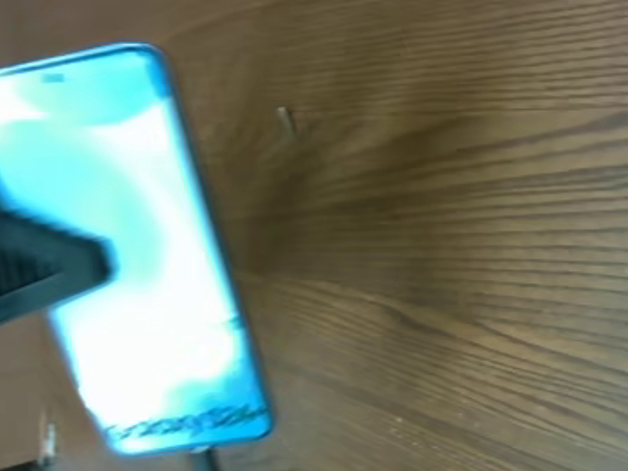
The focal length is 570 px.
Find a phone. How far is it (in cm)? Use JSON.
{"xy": [69, 119], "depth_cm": 19.2}
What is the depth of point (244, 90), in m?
0.469
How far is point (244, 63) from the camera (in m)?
0.464
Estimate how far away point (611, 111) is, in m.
0.280
